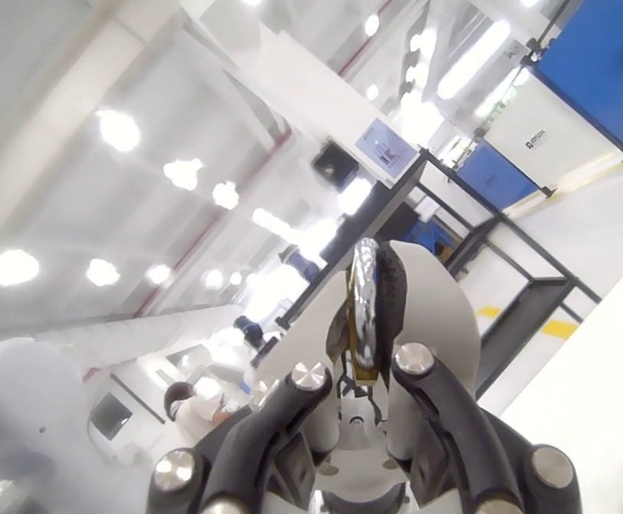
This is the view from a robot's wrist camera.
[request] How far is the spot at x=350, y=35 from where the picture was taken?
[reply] 487 centimetres
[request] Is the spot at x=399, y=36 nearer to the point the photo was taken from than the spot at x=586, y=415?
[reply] no
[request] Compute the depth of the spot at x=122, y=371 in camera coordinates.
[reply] 598 centimetres
